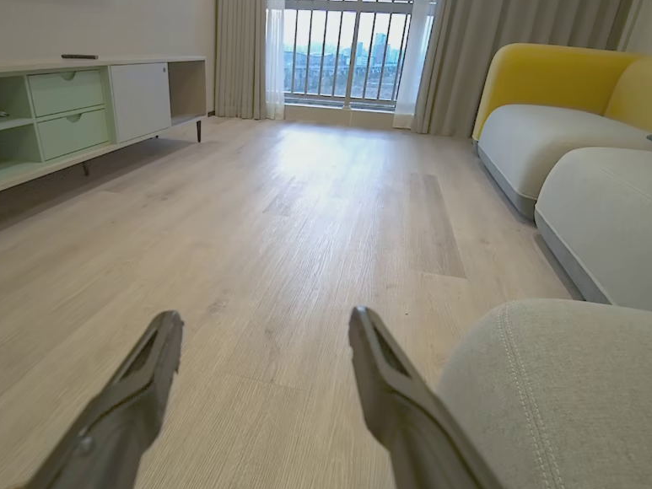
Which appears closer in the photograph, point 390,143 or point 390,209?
point 390,209

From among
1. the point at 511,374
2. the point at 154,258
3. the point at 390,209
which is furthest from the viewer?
the point at 390,209

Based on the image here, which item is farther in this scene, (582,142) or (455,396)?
(582,142)

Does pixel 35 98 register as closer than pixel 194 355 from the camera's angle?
No

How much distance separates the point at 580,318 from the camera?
465 millimetres

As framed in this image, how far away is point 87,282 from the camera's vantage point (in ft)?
3.452

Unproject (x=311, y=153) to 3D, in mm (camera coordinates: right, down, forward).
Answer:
(-92, -551, 2569)

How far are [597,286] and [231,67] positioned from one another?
3.107 metres

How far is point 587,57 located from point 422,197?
1.335 meters

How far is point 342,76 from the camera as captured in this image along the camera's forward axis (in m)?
3.561

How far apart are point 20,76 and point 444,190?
69.39 inches

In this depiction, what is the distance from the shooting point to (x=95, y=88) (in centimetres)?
154.2

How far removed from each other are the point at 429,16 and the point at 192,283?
3.049 metres

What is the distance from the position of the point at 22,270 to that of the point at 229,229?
2.133 feet

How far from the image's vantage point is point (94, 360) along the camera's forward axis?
0.797 meters

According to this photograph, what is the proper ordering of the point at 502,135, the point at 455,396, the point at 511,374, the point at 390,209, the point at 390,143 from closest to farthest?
the point at 511,374 → the point at 455,396 → the point at 390,209 → the point at 502,135 → the point at 390,143

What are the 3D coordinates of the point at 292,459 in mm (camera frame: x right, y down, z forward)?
(-54, 344, 661)

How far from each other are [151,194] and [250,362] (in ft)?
3.680

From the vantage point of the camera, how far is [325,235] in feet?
4.859

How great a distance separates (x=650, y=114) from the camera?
2.046 m

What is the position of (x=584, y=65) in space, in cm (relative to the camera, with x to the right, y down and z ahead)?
(137.3, -95.9, 245.8)

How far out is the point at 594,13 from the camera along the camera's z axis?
3167 mm

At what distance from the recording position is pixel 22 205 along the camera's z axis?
1.465 m
